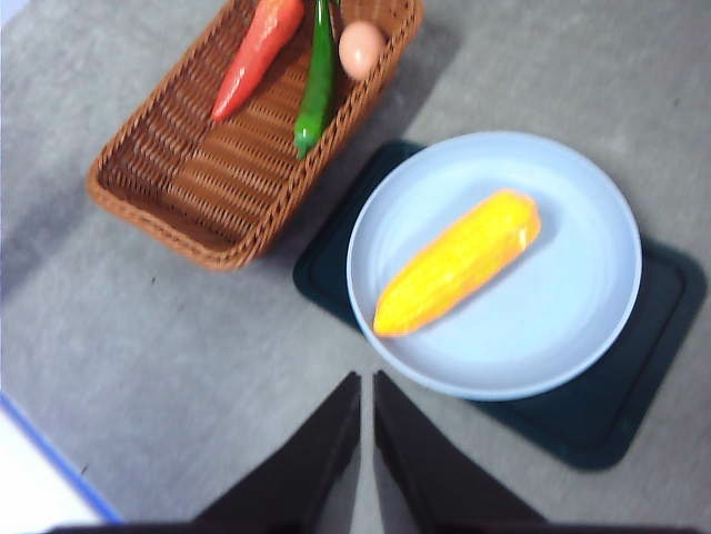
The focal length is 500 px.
Input: Before I do anything, I need to know how wide the corn at 458,261 is.
Output: about 45 millimeters
Input: Please report the distance between the lens and the corn at 458,261.
Output: about 336 millimeters
Input: The corn at 458,261: how long?
Output: about 141 millimeters
Input: Any idea how far the corn at 458,261 is from the plate at 578,335?
Output: about 93 millimeters
